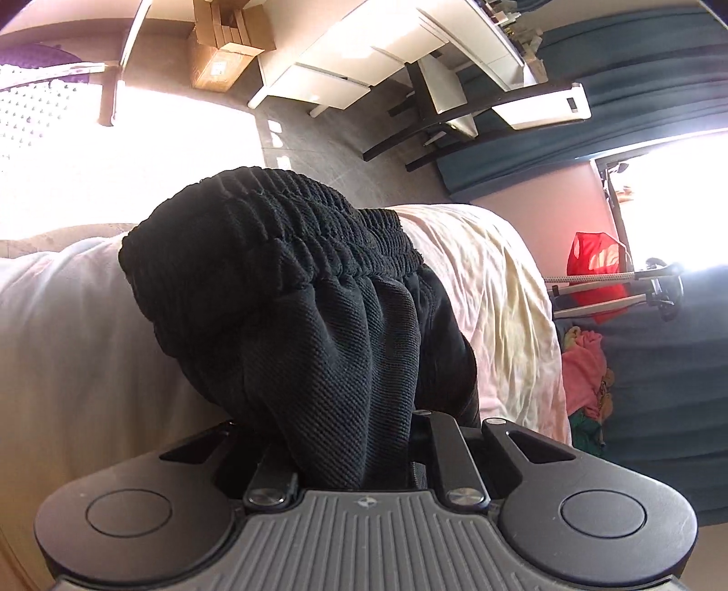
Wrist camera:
The distance from the camera to the surface at [462, 109] comes out to 1.114 m.
The z-distance from the camera to the surface at [637, 445] is 1.507 m.
The depth of the surface at [129, 172] is 0.716 m.
Of the surface at [165, 85] and the surface at [497, 105], the more distant from the viewpoint is the surface at [497, 105].
Of the surface at [484, 107] and the surface at [438, 228], the lower depth value goes to the surface at [438, 228].
The actual distance between the surface at [129, 172] and the surface at [637, 445] is close to 2.726 m.
